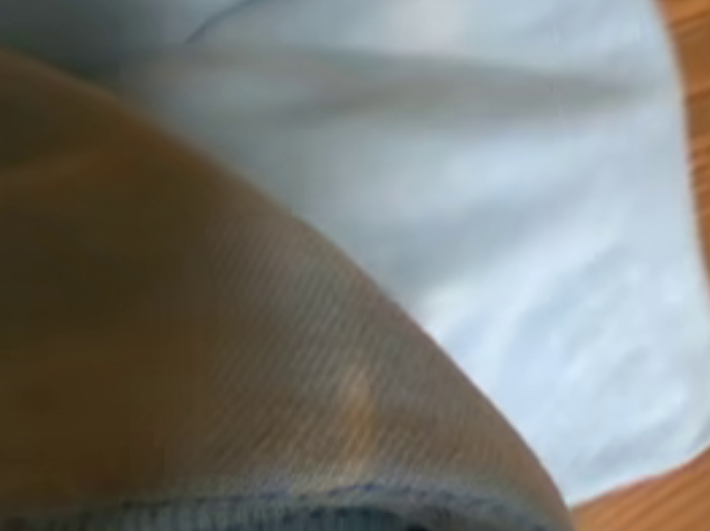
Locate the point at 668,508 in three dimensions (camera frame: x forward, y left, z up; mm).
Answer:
(287, -107, -84)

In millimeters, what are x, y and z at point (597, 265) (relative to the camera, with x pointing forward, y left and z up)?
(224, -64, 0)

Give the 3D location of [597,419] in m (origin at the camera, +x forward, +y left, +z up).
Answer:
(0.243, -0.069, -0.044)

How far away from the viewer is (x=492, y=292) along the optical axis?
21.5 centimetres

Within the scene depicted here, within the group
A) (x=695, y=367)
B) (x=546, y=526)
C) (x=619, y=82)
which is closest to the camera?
(x=546, y=526)

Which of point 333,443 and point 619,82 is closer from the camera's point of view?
point 333,443

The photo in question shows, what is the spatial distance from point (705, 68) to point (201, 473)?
18.3 centimetres

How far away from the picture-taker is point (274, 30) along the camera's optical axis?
0.618 ft

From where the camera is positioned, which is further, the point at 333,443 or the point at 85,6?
the point at 85,6

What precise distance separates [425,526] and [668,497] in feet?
0.718

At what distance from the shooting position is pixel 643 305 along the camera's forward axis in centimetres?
23.3

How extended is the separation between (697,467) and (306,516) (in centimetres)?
22.5

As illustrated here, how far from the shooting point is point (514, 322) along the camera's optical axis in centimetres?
22.1

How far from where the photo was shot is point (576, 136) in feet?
0.680

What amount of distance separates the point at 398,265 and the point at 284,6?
0.060 m

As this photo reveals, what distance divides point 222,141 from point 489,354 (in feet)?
0.276

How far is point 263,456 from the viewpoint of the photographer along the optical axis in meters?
0.090

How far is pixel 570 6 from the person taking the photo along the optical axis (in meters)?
0.200

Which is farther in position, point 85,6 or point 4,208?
point 85,6

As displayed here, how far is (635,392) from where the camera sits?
24.3 centimetres

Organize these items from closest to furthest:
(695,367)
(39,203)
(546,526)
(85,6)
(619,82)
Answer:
(546,526)
(39,203)
(85,6)
(619,82)
(695,367)

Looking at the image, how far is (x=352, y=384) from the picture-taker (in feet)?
0.308

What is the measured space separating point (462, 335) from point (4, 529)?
0.426 feet
